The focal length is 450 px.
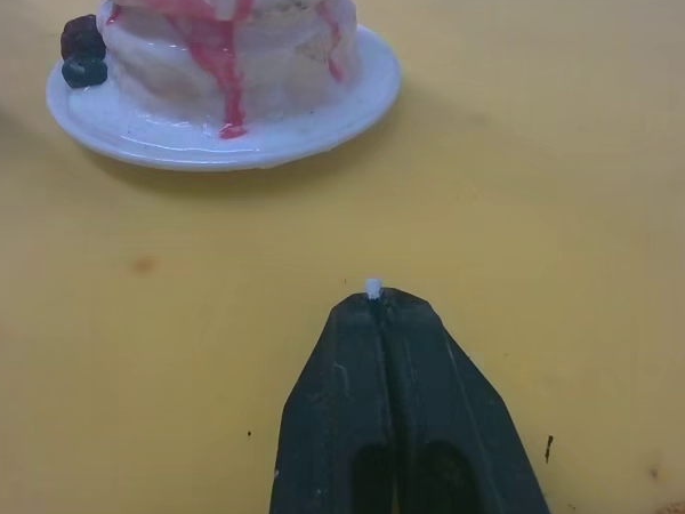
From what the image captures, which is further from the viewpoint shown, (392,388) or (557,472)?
(557,472)

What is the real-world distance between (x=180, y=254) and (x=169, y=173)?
0.038 m

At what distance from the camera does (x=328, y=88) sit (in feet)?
0.460

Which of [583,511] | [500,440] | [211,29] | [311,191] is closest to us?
[500,440]

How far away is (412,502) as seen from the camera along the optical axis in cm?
6.4

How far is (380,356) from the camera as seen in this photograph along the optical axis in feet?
0.236

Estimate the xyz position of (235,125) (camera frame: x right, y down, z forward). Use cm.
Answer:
(-3.2, -3.9, 13.3)

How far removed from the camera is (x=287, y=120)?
13.7 centimetres

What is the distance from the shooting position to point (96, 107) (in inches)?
5.59

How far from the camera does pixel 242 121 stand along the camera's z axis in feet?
0.436

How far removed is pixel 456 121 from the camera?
176mm

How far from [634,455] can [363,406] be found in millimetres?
67

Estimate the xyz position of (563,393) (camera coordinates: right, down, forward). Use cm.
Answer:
(4.9, 3.0, 10.1)

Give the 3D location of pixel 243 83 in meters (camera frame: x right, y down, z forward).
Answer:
(-0.028, -0.049, 0.127)

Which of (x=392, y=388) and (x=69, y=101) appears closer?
(x=392, y=388)

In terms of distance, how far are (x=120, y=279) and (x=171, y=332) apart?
0.077 feet

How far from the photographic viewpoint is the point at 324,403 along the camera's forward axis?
6.5 centimetres

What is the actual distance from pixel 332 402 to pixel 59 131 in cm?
15.4

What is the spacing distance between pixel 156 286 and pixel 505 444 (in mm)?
90

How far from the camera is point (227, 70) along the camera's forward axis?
0.407 ft

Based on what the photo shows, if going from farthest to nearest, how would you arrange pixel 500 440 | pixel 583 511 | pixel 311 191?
pixel 311 191 > pixel 583 511 > pixel 500 440

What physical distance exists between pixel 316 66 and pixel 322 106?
1.2cm

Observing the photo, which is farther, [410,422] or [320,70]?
[320,70]
